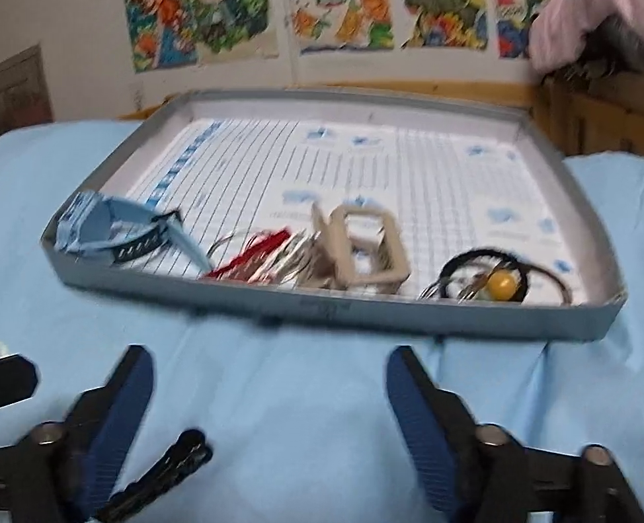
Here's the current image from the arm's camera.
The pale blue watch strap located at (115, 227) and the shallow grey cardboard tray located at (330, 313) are sixteen centimetres apart.
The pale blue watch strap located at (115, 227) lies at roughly twenty-four centimetres from the camera.
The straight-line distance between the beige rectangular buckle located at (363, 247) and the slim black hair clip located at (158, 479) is seventeen centimetres.
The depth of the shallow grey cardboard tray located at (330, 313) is twenty centimetres.
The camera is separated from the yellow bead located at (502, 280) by twenty centimetres.
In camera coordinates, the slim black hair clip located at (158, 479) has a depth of thirteen centimetres.
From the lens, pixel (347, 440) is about fifteen centimetres away.
